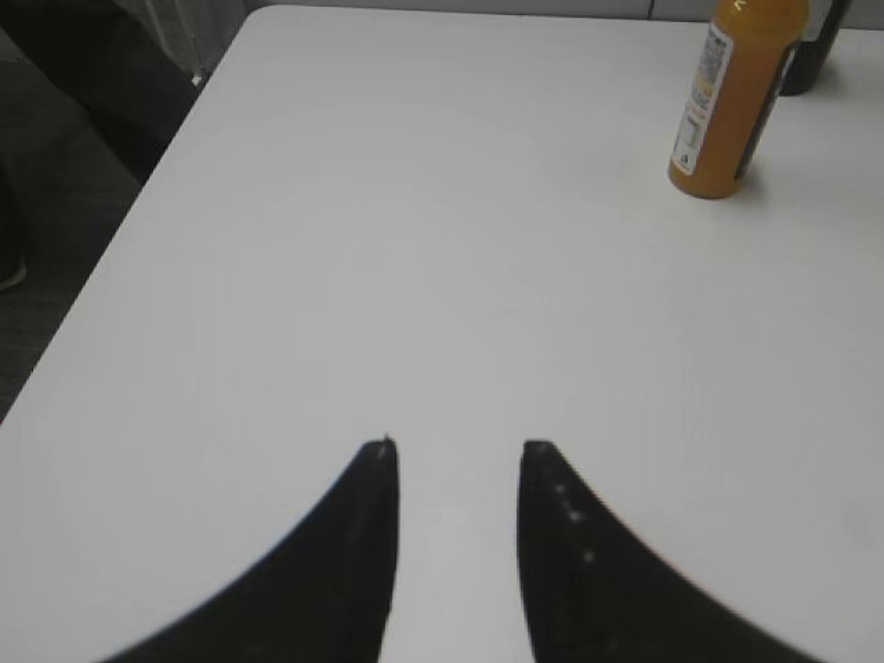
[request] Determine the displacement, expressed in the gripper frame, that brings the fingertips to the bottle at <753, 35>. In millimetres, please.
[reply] 178 mm right / 85 mm up / 337 mm forward
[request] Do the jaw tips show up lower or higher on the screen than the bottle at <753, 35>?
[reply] lower
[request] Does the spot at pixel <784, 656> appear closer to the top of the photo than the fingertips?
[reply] no
